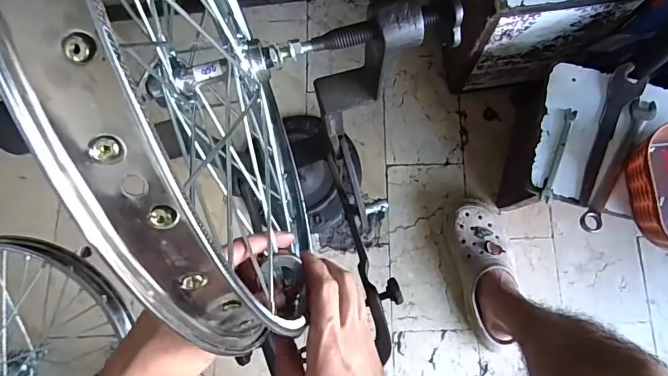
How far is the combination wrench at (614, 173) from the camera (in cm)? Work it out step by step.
Edges: (647, 100), (584, 230)
Physical size across the view ≈ 19.3 cm
Size in pixels = √((647 - 584)² + (230 - 100)²) = 144 px
Focal length ≈ 430 px
Depth = focal length · physical size / size in pixels = 430 · 19.3 / 144 = 57.6 cm
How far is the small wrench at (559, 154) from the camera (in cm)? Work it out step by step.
Edges: (571, 109), (544, 202)
Physical size across the view ≈ 13.1 cm
Size in pixels = √((571 - 544)² + (202 - 109)²) = 97 px
Depth = focal length · physical size / size in pixels = 430 · 13.1 / 97 = 58.1 cm
